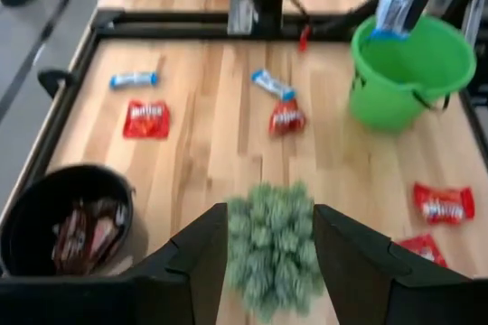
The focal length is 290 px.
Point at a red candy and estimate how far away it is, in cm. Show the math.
Location: (445, 206)
Opposite edges: (442, 222), (444, 189)
Size in pixels = √((444 - 442)² + (222 - 189)²) = 33 px
Real size ≈ 5.1 cm
Distance = focal length × real size / size in pixels = 290 × 5.1 / 33 = 44.8 cm
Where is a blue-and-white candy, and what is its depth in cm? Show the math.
Location: (122, 80)
Opposite edges: (110, 82), (158, 77)
Size in pixels = √((158 - 110)² + (82 - 77)²) = 48 px
Real size ≈ 9.3 cm
Distance = focal length × real size / size in pixels = 290 × 9.3 / 48 = 56.2 cm
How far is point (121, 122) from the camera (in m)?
0.53
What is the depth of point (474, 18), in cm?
52.0
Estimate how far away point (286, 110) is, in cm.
50.1
